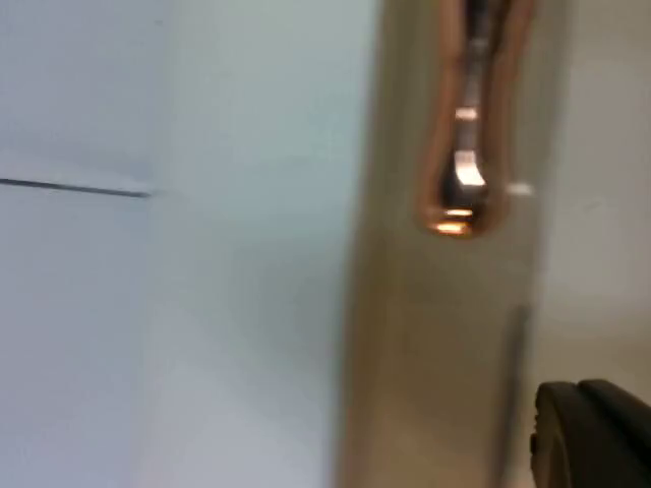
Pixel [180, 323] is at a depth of 19.1 inches.
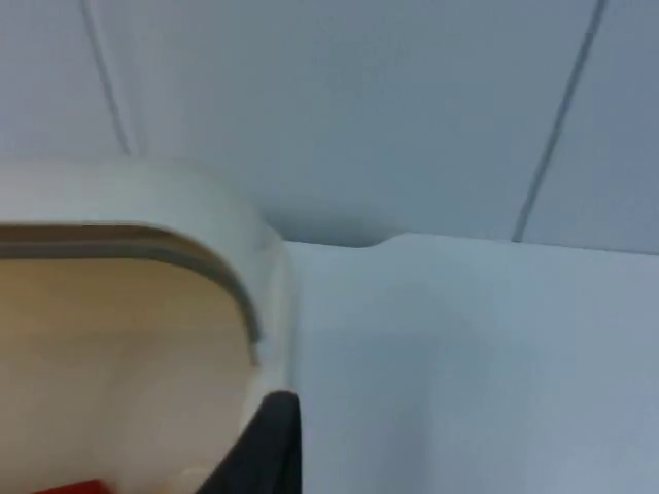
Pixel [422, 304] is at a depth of 23.8 inches.
